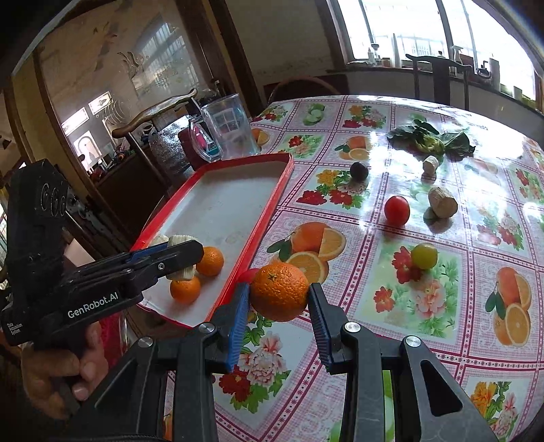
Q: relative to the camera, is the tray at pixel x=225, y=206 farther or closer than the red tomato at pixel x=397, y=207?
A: farther
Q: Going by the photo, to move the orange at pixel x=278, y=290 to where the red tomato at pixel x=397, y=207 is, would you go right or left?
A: right
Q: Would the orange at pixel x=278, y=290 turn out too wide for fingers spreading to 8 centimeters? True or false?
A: false
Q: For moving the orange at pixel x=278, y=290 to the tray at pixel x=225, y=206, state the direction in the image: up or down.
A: up
